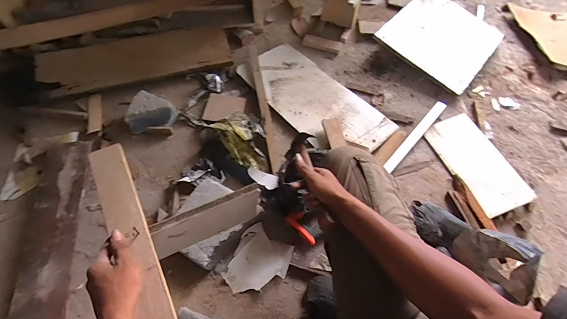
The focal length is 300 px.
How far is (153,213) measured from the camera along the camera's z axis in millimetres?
820

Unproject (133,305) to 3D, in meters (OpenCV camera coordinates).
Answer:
(-0.196, 0.190, 0.385)

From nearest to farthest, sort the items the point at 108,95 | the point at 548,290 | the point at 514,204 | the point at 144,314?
the point at 144,314 < the point at 548,290 < the point at 514,204 < the point at 108,95

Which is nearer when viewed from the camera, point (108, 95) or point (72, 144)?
point (72, 144)

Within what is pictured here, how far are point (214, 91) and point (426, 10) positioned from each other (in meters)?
0.915

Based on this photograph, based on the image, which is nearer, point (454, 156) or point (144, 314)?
point (144, 314)

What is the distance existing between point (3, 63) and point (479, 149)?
1637 mm

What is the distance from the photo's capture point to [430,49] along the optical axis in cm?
116.2

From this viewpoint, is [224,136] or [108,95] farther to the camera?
[108,95]

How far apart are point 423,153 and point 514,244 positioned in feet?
1.237

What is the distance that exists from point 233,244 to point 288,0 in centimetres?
104.2

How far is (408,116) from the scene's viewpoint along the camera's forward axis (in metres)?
1.020

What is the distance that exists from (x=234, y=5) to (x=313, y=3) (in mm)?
361

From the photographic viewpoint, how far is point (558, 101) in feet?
3.727

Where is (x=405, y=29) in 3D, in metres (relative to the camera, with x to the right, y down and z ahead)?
(0.487, -0.519, 1.187)

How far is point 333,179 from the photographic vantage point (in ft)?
1.817

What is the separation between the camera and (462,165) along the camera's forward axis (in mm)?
927

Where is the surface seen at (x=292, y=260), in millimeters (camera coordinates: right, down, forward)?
(22, 261, 765)

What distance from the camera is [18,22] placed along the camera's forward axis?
1090mm

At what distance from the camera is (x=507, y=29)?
50.33 inches

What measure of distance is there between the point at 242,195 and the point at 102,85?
804 mm

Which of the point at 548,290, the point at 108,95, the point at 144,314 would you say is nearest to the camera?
the point at 144,314

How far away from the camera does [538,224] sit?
34.94 inches
